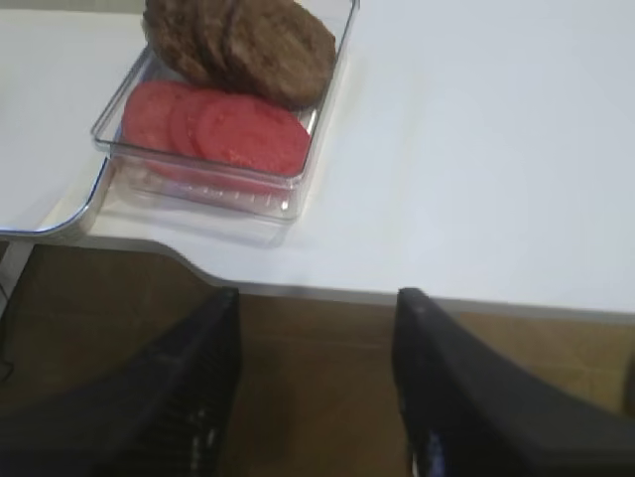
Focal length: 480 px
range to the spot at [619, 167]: 344 mm.
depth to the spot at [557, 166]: 344 mm.
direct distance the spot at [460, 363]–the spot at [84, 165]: 324 mm.
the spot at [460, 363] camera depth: 82 mm.
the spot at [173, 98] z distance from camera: 326 mm.
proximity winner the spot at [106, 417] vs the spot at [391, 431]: The spot at [106, 417].
